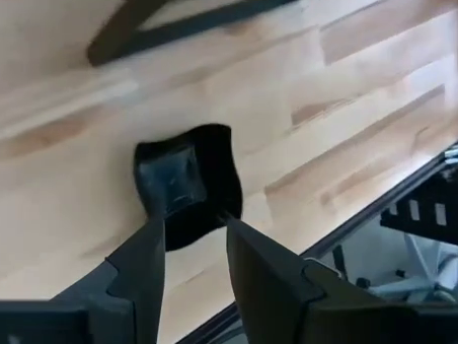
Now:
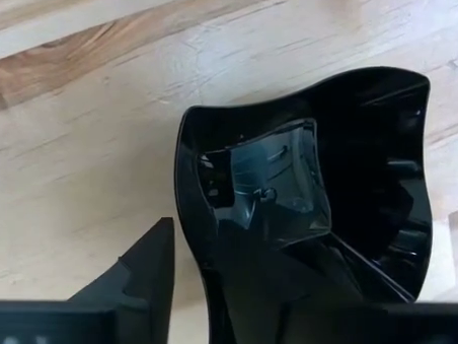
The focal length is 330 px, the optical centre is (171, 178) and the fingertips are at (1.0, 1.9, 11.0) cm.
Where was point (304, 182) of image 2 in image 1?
[187, 174]
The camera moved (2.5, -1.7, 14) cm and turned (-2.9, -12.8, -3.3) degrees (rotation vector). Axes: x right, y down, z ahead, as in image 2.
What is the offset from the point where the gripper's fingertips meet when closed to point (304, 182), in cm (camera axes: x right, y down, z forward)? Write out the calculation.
Same point in image 1: (187, 174)
Lens distortion: small
Corrected for the turn = (187, 174) rotated by (2.9, 12.8, 3.3) degrees = (264, 160)
Parallax in x = 264 - 304 = -40 px
Pixels from centre = 264 - 171 = 93 px
Depth = (focal length × move right - pixels from centre × move ahead) / parallax = (330 × 2.5 - 93 × 14) / (-40) = (825 - 1302) / (-40) = -477 / (-40) = 11.9 cm
Right of the camera = (x - centre x) × depth / focal length = (304 - 171) × 11.9 / 330 = 4.8 cm
Down from the camera = (y - centre y) × depth / focal length = (182 - 178) × 11.9 / 330 = 0.1 cm
From the fingertips = (right, down, depth) - fingertips = (4.8, 0.1, 11.9) - (1.0, 1.9, 11.0) = (3.8, -1.8, 0.9) cm
If I closed now, would that point be between the fingertips? no
